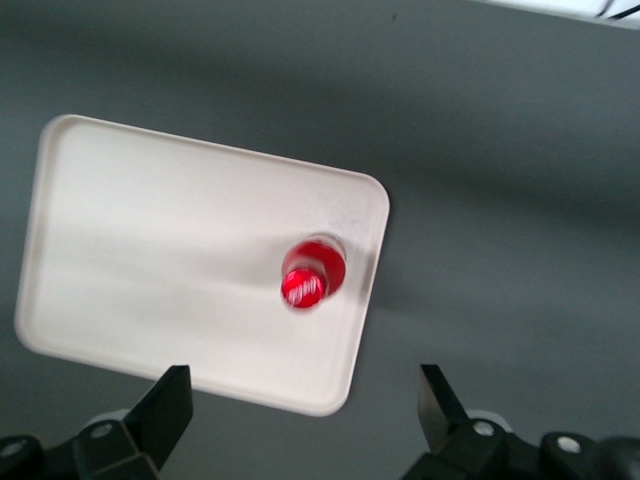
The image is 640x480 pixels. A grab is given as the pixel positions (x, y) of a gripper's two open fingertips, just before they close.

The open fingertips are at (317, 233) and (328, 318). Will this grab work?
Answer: Yes

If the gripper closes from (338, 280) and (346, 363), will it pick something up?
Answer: No

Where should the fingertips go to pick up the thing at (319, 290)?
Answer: [[278, 258], [348, 288]]

